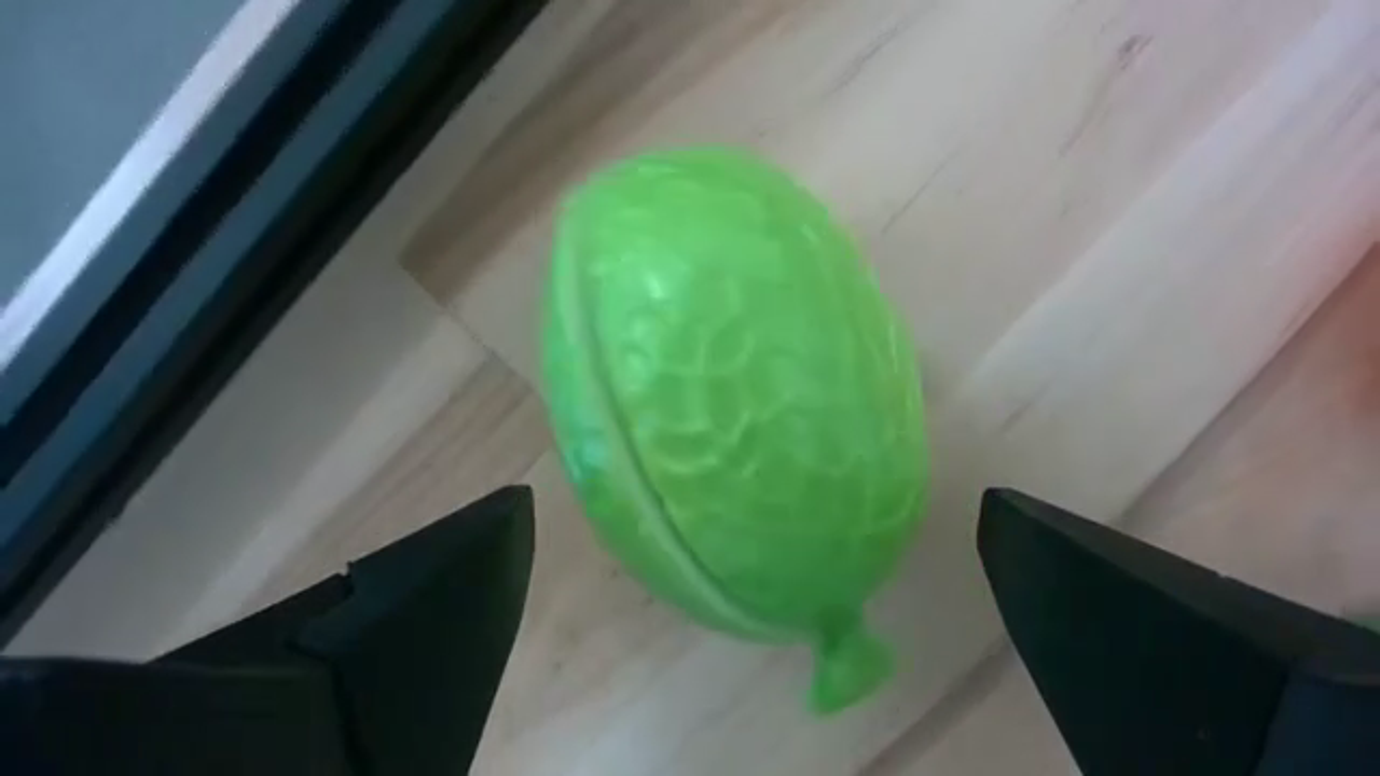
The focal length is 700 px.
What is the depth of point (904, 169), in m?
0.119
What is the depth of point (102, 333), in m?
0.113
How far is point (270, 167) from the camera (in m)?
0.109
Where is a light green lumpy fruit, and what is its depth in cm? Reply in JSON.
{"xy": [729, 376], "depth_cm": 8.6}
